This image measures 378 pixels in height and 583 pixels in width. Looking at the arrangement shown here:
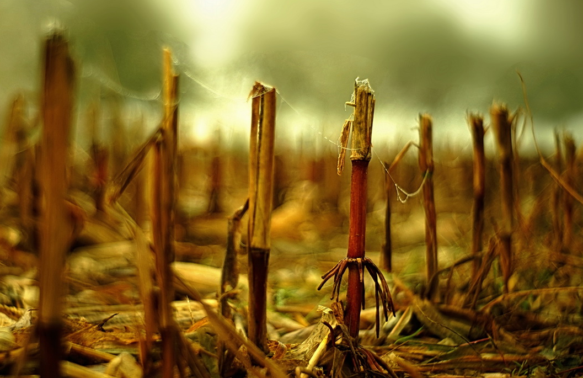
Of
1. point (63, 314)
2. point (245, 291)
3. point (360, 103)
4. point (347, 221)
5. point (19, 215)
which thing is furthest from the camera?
point (347, 221)

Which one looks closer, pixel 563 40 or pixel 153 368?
pixel 153 368

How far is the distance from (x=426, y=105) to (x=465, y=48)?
0.14 m

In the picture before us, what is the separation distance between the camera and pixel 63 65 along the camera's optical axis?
1.33ft

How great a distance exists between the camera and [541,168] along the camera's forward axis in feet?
6.04

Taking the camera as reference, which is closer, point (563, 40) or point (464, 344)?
point (464, 344)

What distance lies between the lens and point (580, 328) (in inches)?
30.5

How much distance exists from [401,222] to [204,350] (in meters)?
1.76

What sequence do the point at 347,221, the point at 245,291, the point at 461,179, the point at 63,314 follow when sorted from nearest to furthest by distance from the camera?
the point at 63,314 < the point at 245,291 < the point at 347,221 < the point at 461,179

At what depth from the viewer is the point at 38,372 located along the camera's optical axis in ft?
1.66

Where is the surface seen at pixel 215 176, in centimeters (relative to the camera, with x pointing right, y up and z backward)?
(-45, 8, -226)

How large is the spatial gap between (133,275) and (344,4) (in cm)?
95

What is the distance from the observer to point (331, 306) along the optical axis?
1.76 ft

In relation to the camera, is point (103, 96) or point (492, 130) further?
point (492, 130)

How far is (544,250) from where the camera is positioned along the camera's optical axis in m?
1.15

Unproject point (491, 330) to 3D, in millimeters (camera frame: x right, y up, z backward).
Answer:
(405, -287, -758)

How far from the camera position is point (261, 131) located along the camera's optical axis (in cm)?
56

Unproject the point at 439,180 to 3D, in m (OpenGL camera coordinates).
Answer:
(1.16, 0.06, -2.92)

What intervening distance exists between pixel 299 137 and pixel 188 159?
0.91m

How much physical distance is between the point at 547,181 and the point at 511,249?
4.96ft

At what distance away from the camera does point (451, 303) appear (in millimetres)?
874

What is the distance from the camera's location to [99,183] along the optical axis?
133cm

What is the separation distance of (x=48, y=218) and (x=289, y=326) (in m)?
0.54
